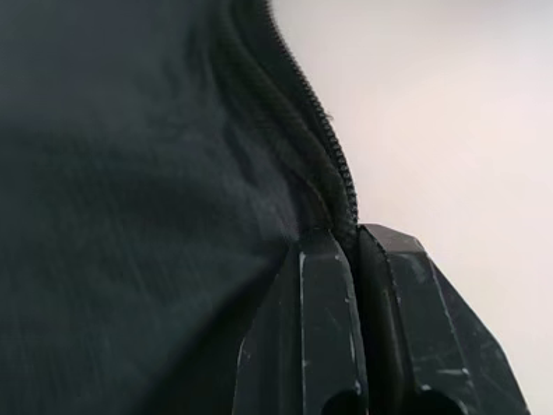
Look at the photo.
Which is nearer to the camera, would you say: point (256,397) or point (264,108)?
point (256,397)
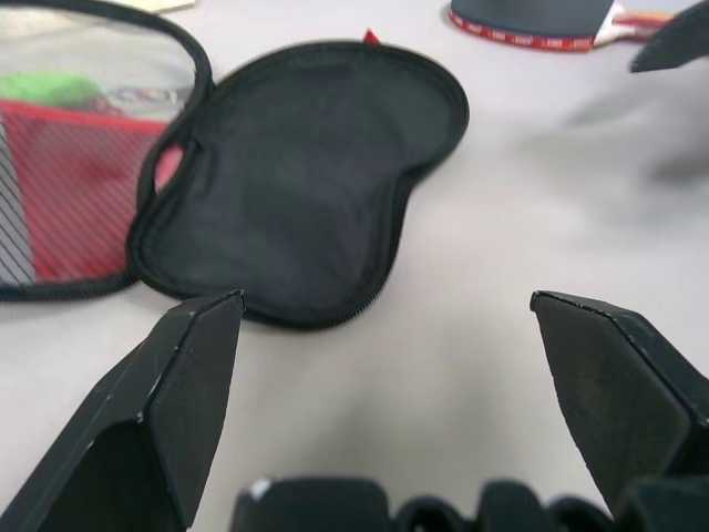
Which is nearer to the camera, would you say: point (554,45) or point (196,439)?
point (196,439)
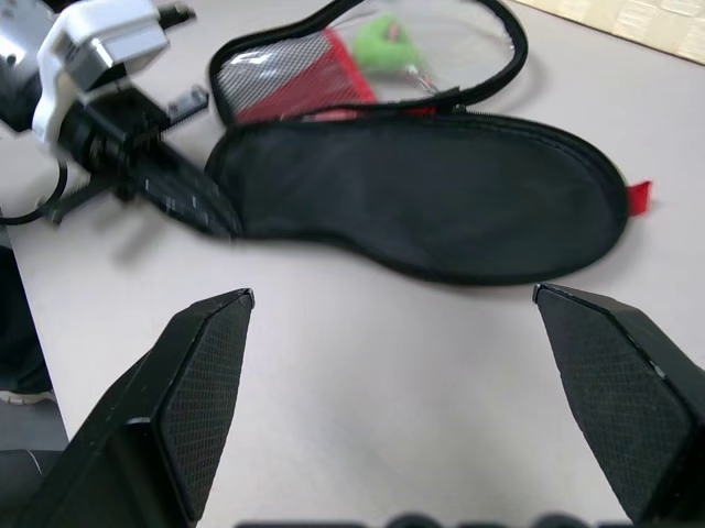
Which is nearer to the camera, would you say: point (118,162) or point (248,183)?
point (118,162)
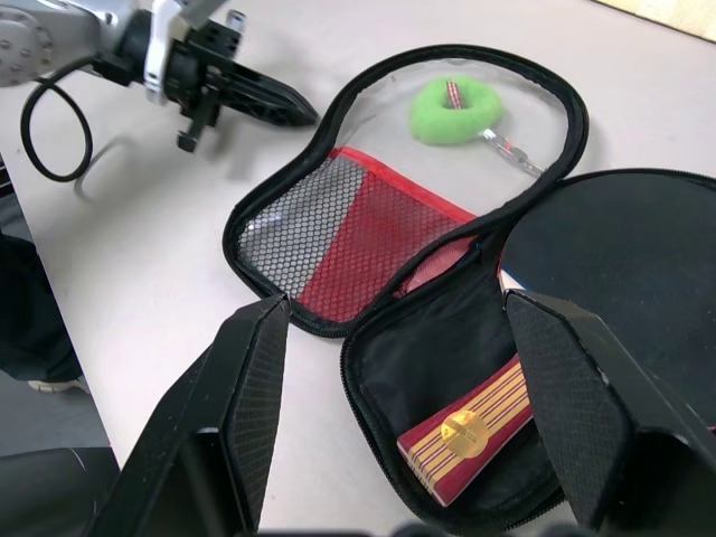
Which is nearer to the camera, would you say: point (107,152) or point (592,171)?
point (592,171)
